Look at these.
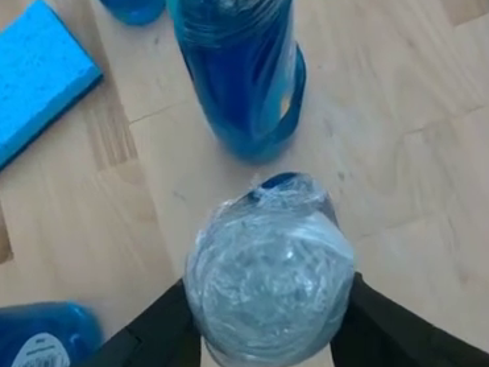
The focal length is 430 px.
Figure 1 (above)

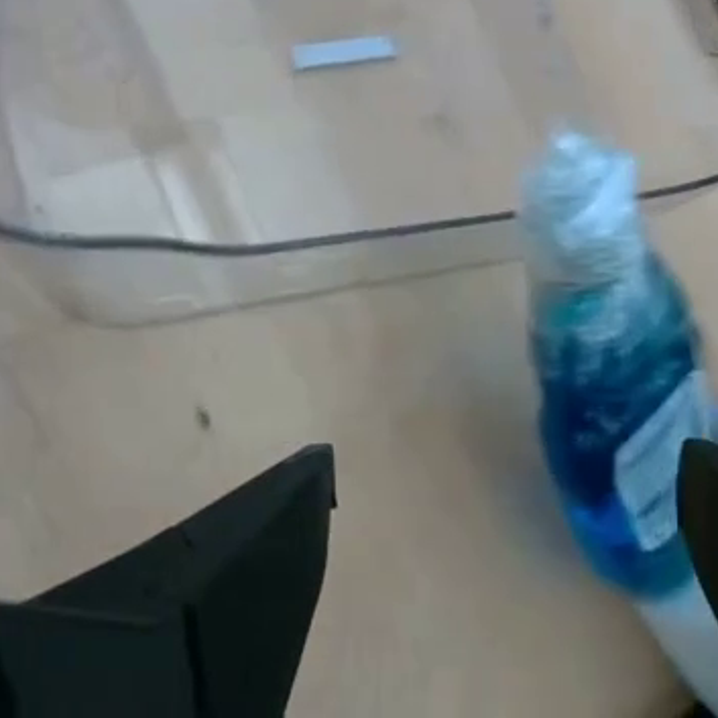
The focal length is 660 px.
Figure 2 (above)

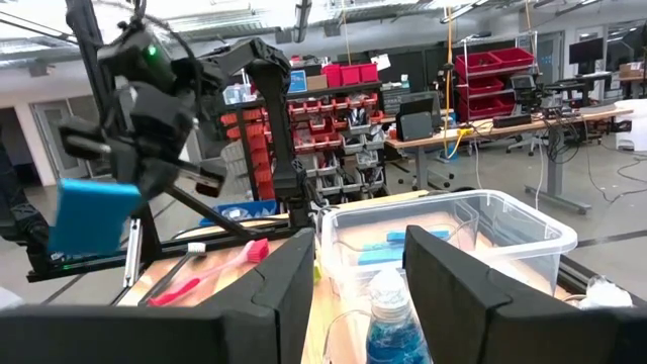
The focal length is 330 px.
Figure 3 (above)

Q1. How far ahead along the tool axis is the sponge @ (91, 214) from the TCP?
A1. 0.19 metres.

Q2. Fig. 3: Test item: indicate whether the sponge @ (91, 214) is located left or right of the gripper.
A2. Left.

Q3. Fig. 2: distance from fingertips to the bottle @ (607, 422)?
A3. 0.09 metres.

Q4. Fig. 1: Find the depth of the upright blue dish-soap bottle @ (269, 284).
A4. 0.09 metres.

